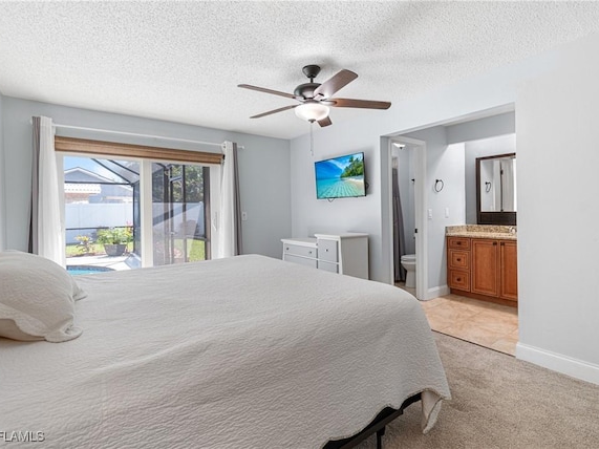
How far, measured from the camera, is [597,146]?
2.11m

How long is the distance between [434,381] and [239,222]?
3413mm

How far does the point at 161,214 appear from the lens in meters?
4.25

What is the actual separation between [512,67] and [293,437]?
10.1 feet

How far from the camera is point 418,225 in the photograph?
4198 mm

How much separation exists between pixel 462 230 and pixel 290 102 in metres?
3.07

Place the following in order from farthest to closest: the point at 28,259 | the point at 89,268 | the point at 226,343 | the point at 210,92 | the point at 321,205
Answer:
the point at 321,205
the point at 89,268
the point at 210,92
the point at 28,259
the point at 226,343

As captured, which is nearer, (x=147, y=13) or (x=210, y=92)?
(x=147, y=13)

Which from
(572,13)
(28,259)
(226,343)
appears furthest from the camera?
(572,13)

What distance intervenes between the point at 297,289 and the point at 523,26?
2.26 metres

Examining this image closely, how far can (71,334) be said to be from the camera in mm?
1160

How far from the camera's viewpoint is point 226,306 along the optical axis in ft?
4.91

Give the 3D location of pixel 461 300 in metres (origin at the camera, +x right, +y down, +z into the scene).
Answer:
(2.17, 1.02, 4.19)

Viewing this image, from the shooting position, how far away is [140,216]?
411cm

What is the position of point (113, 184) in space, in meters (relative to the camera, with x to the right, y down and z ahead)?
(-2.31, -0.50, 4.01)

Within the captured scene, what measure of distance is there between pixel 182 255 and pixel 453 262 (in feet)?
12.5

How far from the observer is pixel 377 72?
2738 millimetres

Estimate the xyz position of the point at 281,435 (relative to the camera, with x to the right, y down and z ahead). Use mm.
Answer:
(-62, 745, 1116)

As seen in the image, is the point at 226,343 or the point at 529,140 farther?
the point at 529,140

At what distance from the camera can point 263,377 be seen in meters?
1.12

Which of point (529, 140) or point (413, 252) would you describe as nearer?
point (529, 140)

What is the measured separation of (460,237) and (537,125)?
212 centimetres

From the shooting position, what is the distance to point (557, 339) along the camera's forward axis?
2344 millimetres
